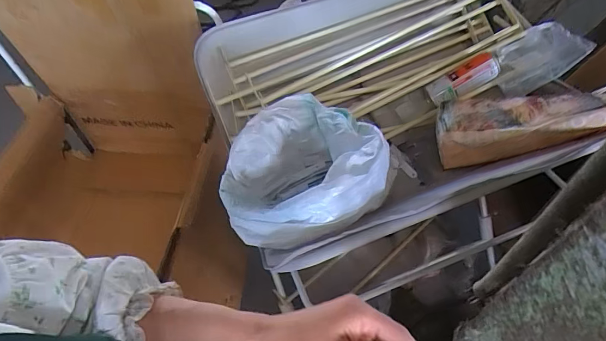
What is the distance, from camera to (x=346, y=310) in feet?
0.97

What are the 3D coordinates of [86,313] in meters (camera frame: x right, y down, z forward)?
(-0.184, 0.122, 0.326)

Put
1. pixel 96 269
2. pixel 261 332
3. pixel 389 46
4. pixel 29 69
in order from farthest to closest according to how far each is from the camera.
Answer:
pixel 29 69
pixel 389 46
pixel 96 269
pixel 261 332

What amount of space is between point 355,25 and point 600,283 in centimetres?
99.7

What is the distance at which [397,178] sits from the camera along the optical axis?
0.82 meters

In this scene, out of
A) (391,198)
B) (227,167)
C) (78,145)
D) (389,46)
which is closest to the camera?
(227,167)

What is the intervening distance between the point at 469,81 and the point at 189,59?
0.83 metres

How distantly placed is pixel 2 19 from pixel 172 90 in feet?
1.67

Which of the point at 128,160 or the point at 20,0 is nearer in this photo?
the point at 20,0

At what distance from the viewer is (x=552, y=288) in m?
0.10

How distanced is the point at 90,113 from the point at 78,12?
524mm

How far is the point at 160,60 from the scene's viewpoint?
1.22 meters

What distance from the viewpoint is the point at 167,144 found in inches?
62.52

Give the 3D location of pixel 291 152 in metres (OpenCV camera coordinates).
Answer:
(-0.026, -0.040, 0.846)

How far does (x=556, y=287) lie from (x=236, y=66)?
945mm

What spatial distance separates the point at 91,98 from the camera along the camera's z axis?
1.41 metres

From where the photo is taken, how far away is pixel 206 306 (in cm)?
32.7

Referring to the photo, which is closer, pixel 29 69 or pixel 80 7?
pixel 80 7

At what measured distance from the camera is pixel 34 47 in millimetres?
1203

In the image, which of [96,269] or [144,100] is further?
[144,100]

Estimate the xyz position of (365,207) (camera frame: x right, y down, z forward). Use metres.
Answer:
(0.106, 0.063, 0.655)

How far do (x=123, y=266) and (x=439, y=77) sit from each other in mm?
803

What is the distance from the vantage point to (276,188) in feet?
2.65
